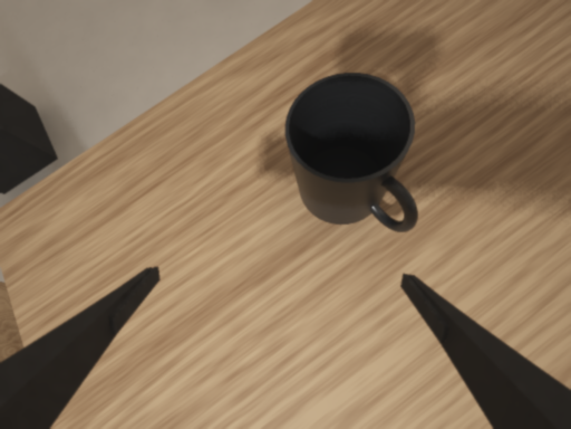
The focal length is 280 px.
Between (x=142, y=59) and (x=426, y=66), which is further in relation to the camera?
(x=142, y=59)

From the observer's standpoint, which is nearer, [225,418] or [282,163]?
[225,418]

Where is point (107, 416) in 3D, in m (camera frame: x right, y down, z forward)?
(-0.167, 0.189, 0.264)

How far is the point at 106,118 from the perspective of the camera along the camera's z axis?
52.00 inches

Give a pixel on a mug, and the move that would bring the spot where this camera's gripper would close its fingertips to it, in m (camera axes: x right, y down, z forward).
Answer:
(351, 145), offset (0.073, -0.102, 0.175)

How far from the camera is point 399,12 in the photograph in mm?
357

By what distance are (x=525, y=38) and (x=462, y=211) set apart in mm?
227

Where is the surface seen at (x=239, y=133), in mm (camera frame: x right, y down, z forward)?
(-56, -97, 337)

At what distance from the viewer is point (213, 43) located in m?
1.37

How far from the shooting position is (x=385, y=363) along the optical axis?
0.24 meters

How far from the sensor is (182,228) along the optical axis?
1.018 ft

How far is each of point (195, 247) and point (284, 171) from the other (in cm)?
12.8

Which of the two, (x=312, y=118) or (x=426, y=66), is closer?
(x=312, y=118)

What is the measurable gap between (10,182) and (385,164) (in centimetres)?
163.8

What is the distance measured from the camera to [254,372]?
257mm

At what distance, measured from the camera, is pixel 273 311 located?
0.888ft

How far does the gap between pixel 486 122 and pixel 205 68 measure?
1.33m

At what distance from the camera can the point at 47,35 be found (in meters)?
1.57
